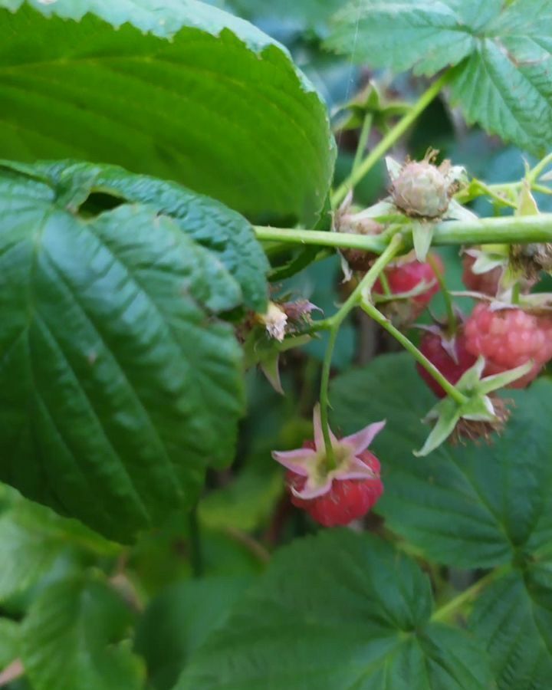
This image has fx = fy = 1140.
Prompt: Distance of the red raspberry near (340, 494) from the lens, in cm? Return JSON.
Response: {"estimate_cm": 20.3}

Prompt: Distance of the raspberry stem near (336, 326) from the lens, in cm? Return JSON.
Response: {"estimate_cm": 19.3}

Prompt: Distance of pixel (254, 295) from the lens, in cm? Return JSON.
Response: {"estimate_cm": 17.5}

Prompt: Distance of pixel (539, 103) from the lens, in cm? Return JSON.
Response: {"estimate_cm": 22.5}

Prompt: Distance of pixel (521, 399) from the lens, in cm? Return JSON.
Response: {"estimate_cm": 24.7}

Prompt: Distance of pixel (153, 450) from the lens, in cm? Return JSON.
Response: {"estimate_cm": 17.3}

